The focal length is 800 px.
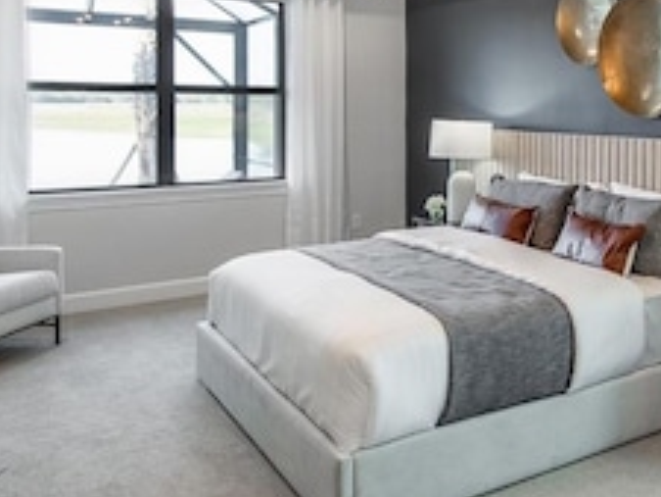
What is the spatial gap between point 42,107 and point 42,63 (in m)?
0.31

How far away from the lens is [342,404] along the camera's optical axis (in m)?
2.93

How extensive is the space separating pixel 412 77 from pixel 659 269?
370cm

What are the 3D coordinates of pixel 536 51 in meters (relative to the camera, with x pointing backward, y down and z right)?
(-5.28, -1.35, 1.40)

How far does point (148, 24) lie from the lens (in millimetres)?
6399

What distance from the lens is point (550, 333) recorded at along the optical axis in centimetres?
316

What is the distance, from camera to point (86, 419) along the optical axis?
4.29 meters

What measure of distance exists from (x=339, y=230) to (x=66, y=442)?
3155 mm

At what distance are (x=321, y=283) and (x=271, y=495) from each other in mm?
862

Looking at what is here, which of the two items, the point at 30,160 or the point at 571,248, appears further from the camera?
the point at 30,160

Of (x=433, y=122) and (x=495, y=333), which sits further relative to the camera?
(x=433, y=122)

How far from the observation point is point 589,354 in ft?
10.6

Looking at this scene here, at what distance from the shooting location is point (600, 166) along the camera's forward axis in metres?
4.64

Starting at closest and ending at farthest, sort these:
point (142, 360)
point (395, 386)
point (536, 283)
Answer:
1. point (395, 386)
2. point (536, 283)
3. point (142, 360)

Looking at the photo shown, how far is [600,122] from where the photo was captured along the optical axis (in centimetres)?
474

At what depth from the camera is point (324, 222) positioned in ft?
21.9

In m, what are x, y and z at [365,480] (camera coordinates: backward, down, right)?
(-2.90, 0.77, 0.15)

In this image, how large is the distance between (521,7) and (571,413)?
320cm

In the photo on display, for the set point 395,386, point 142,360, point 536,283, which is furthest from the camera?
point 142,360

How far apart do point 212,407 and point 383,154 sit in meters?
3.29

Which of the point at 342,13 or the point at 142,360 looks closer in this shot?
the point at 142,360

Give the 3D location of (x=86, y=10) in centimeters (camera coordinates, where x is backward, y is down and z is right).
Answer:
(-628, -174, -165)

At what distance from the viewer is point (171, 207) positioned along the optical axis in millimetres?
6537
